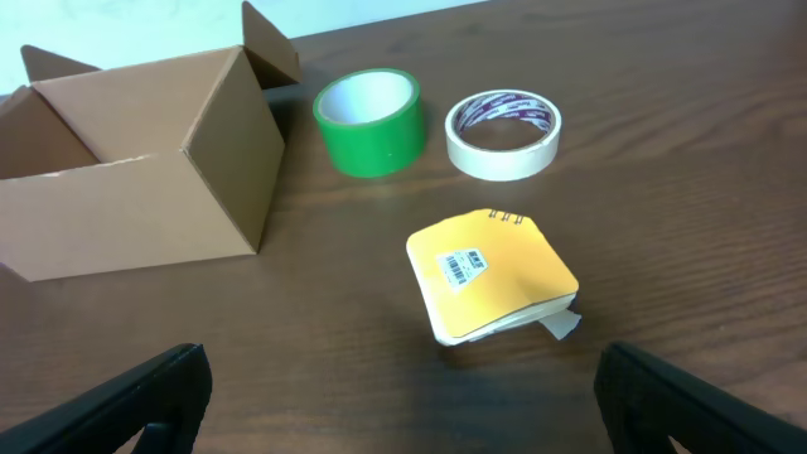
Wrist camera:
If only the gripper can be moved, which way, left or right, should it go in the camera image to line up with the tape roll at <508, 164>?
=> Right.
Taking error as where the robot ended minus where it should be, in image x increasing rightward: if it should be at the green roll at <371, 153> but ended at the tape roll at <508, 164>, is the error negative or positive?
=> Positive.
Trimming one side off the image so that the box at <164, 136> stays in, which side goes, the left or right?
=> Right.
